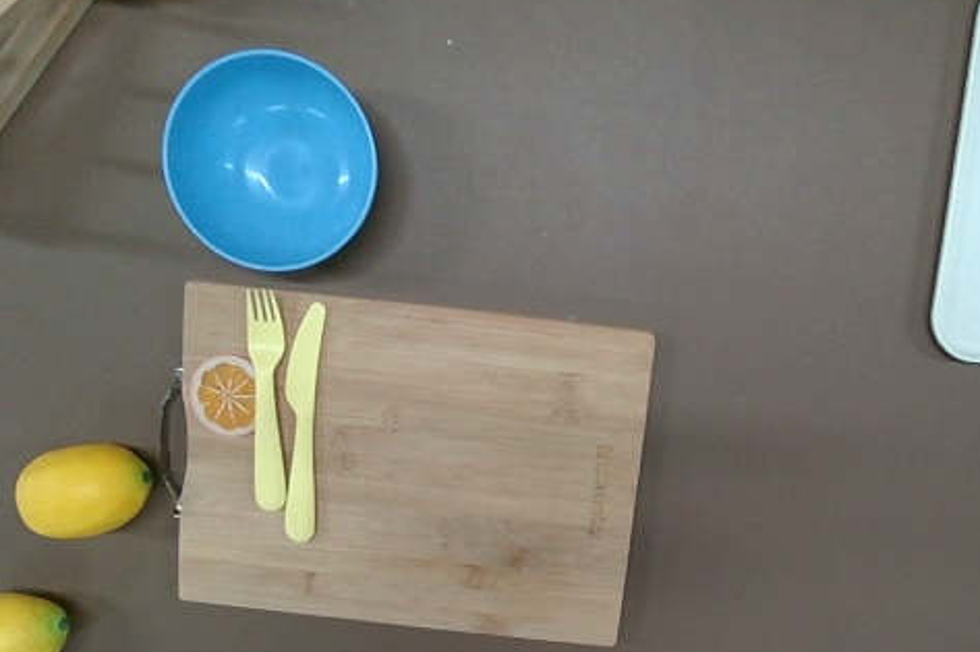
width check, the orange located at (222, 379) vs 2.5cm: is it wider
Yes
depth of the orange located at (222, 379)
Its depth is about 56.5cm.
